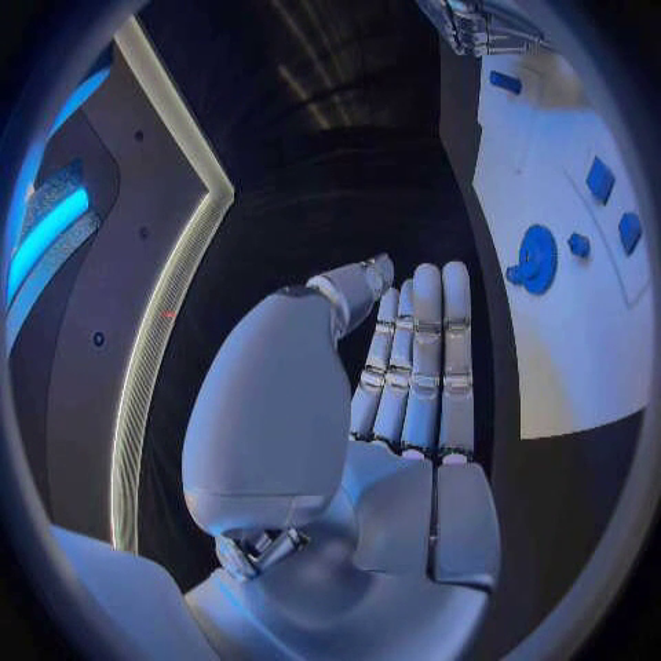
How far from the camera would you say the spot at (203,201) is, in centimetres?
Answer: about 131 centimetres
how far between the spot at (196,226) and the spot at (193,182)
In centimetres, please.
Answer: about 40 centimetres
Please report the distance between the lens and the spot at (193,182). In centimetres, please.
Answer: about 123 centimetres
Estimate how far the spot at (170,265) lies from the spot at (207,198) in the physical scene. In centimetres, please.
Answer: about 65 centimetres
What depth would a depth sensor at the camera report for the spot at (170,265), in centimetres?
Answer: about 107 centimetres
